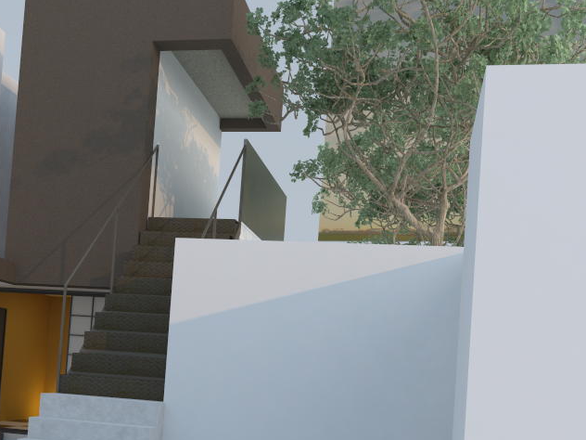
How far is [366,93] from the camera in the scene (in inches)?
371

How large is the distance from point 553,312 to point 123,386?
529 centimetres

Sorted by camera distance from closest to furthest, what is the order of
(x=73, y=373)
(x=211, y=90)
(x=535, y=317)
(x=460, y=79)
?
1. (x=535, y=317)
2. (x=73, y=373)
3. (x=460, y=79)
4. (x=211, y=90)

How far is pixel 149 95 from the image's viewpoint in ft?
33.5

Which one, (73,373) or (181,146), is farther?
(181,146)

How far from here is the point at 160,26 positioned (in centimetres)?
1033

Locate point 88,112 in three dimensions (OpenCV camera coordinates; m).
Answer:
(-2.53, -1.32, 10.26)

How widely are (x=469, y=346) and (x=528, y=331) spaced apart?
8.4 inches

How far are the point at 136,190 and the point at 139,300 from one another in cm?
177

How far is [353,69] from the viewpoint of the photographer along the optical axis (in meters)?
10.3

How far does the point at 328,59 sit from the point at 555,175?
641 cm

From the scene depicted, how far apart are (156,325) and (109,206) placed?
2.21m

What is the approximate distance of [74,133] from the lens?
10234 millimetres

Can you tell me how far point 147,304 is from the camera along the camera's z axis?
28.4 ft

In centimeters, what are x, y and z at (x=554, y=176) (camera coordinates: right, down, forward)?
(94, -15, 313)

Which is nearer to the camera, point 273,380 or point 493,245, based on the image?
point 493,245

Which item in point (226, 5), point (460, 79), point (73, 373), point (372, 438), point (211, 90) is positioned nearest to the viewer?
point (372, 438)

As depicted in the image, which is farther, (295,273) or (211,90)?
(211,90)

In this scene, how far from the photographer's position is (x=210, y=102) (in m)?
13.0

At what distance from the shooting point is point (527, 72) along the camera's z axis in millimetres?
3221

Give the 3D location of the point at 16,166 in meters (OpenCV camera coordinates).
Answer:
(-3.48, -0.68, 10.27)

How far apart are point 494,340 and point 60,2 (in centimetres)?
898

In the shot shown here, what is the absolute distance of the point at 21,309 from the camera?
1251 centimetres
